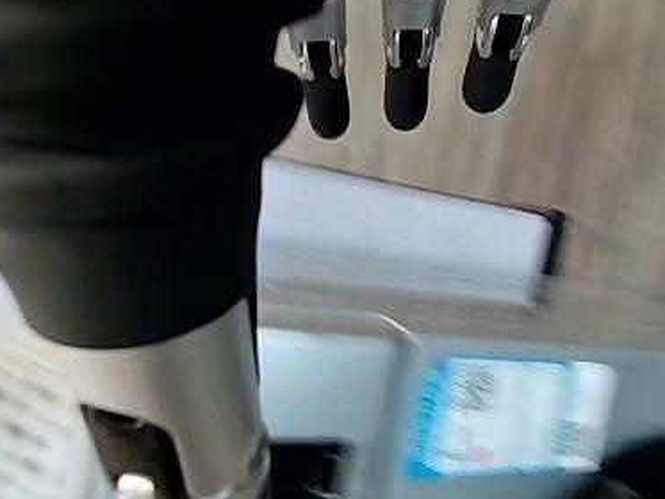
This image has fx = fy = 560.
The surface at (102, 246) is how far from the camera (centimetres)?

7.0 centimetres

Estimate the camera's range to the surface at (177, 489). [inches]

5.4 inches

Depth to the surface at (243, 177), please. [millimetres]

72 millimetres

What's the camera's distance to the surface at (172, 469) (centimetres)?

13.1 centimetres

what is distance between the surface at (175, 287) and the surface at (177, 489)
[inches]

3.0 inches

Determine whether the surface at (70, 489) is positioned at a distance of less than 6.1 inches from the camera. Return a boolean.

false

